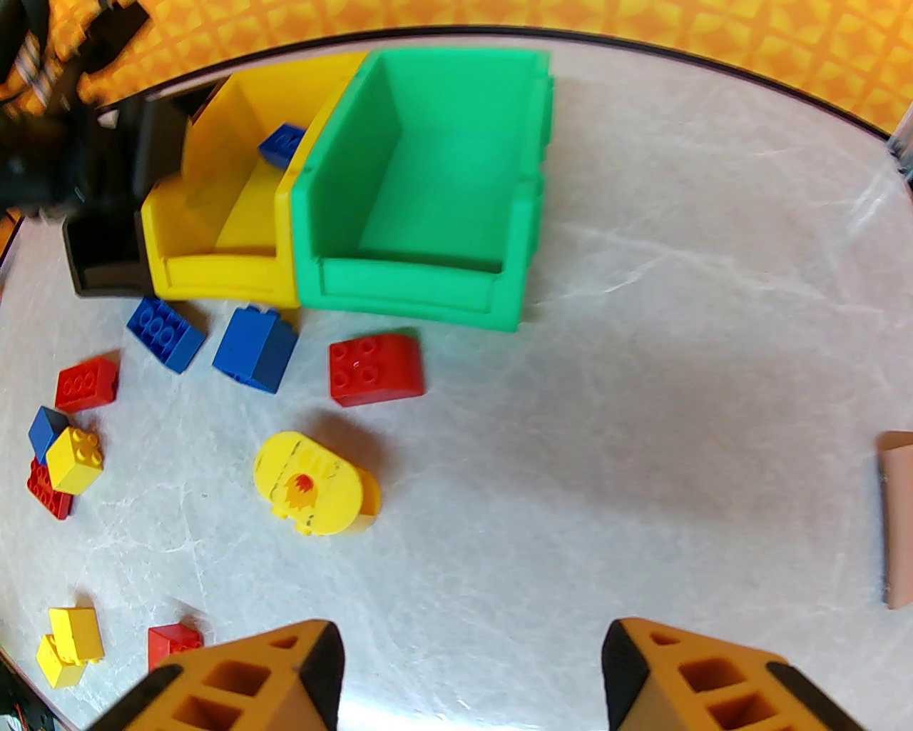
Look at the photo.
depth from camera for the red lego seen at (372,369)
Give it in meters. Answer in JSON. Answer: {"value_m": 0.245}
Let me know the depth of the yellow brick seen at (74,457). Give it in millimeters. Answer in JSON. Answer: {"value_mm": 245}
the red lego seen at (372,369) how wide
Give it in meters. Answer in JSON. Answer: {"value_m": 0.035}
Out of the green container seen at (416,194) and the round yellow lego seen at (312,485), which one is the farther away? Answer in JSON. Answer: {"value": "green container"}
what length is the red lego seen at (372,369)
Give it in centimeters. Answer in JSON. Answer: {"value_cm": 4.9}
